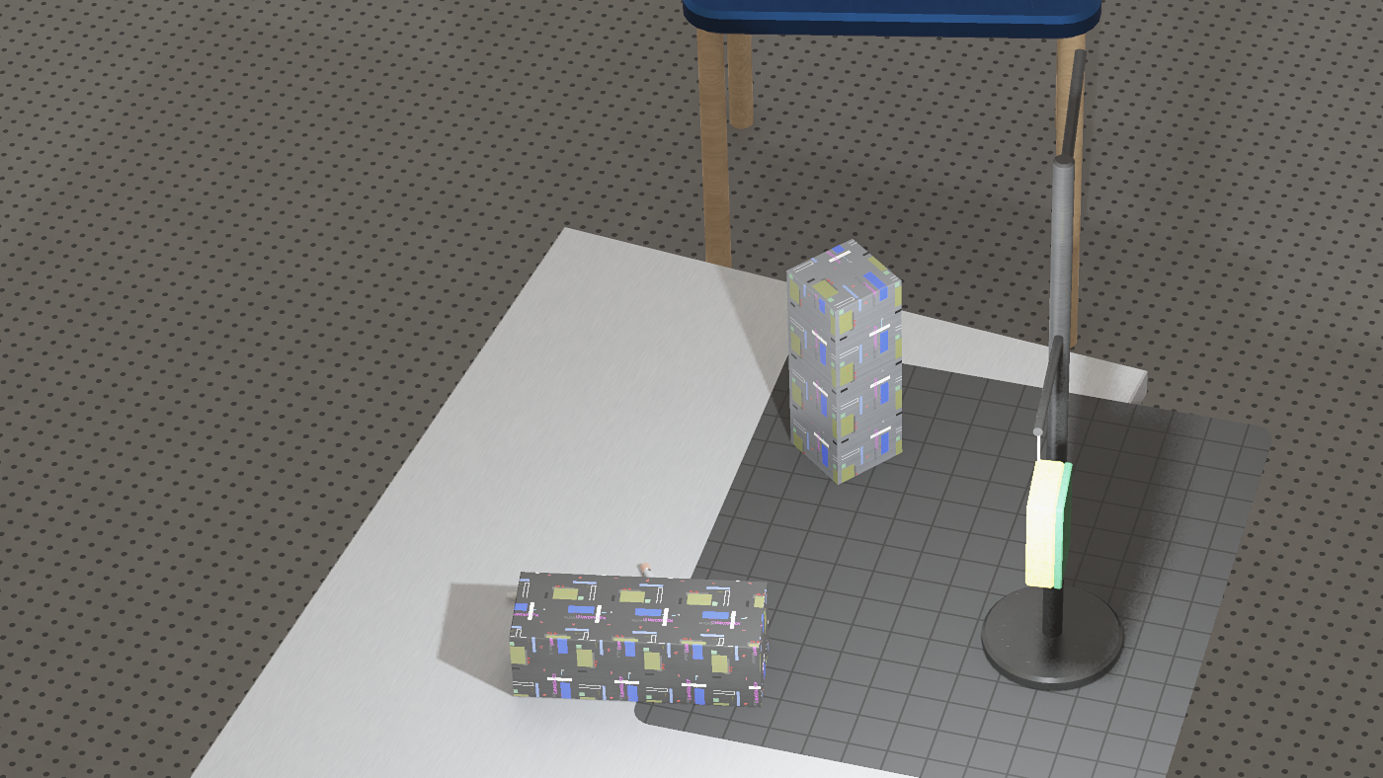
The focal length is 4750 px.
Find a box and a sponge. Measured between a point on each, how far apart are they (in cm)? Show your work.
Box: pixel (639, 639), depth ~ 388.0 cm
Sponge: pixel (1048, 523), depth ~ 361.3 cm
Gap across the image ~ 33.0 cm
Depth gap = 388.0 - 361.3 = 26.7 cm
Distance = sqrt(gap across the image**2 + depth gap**2) = sqrt(33.0**2 + 26.7**2) = 42.4 cm
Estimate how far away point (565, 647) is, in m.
3.889
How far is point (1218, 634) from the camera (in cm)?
490.3
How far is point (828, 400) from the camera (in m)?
4.060
